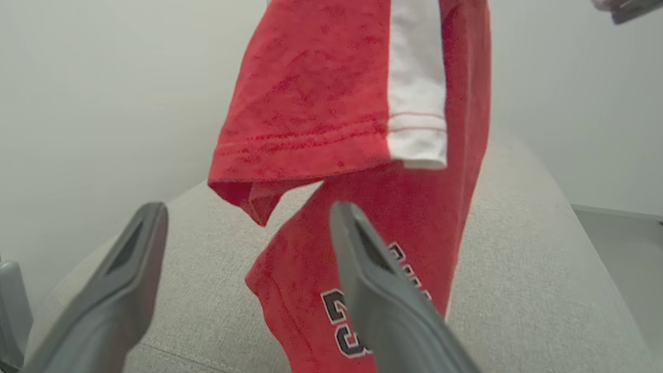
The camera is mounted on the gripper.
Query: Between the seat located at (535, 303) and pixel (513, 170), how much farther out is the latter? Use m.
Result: About 0.357 m.
